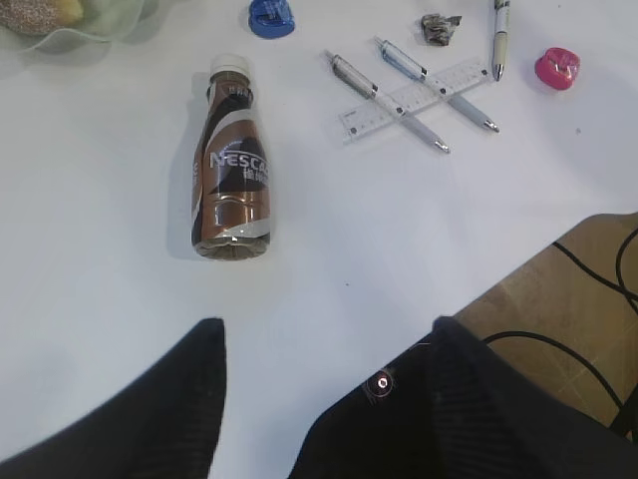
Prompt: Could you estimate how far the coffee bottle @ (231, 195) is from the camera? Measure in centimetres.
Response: 35.0

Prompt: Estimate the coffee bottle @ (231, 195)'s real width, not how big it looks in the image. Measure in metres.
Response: 0.052

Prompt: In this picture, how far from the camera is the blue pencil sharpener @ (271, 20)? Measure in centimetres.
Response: 44.8

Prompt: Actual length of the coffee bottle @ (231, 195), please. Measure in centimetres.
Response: 16.7

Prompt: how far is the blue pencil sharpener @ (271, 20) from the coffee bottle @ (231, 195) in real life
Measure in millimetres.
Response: 192

